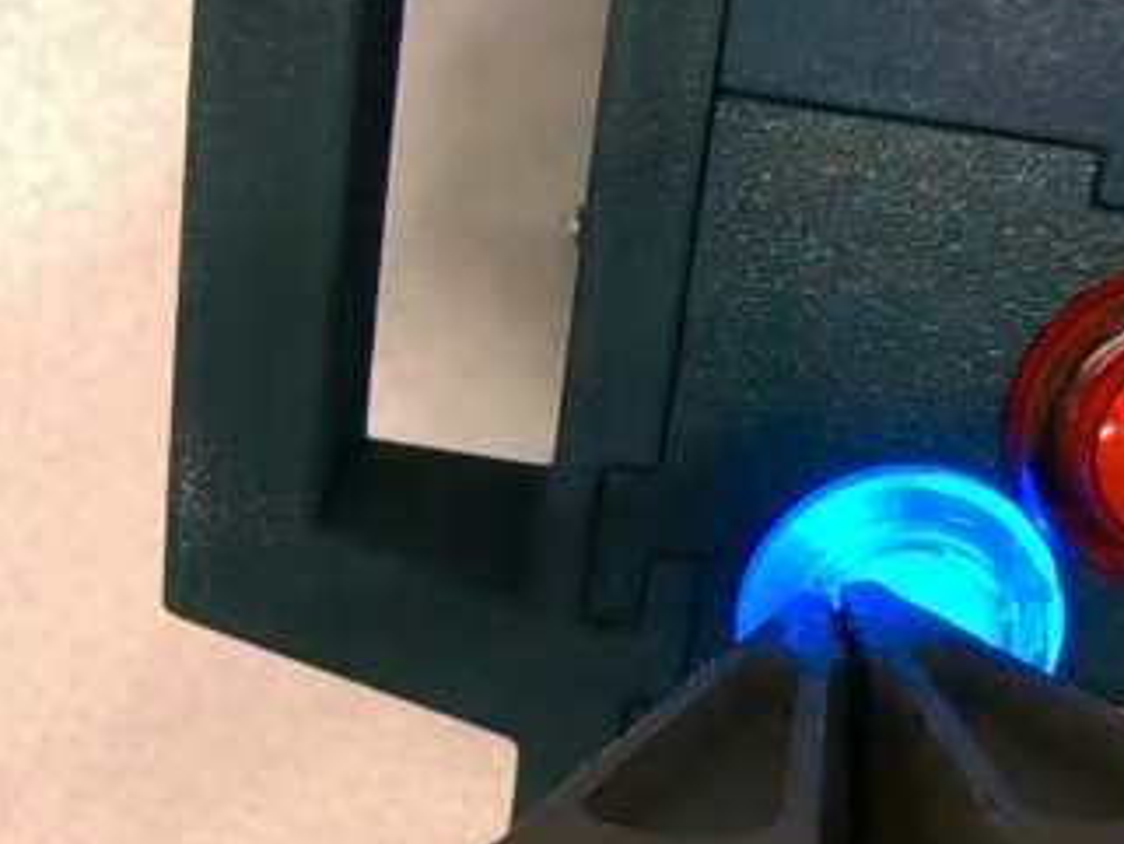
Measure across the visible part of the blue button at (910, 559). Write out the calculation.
Physical size ≈ 2.8 cm
Edges: (762, 542), (1058, 576)
Apparent size = √((1058 - 762)² + (576 - 542)²) = 298 px
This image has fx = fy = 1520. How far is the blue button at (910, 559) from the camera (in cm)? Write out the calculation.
Distance from the camera = focal length × physical size / apparent size = 1520 × 2.8 / 298 = 14.3 cm
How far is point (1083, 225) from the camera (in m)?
0.146
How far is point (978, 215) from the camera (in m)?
0.145
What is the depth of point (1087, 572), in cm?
15.7
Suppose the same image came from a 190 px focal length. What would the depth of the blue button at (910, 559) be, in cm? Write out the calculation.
Distance from the camera = focal length × physical size / apparent size = 190 × 2.8 / 298 = 1.8 cm
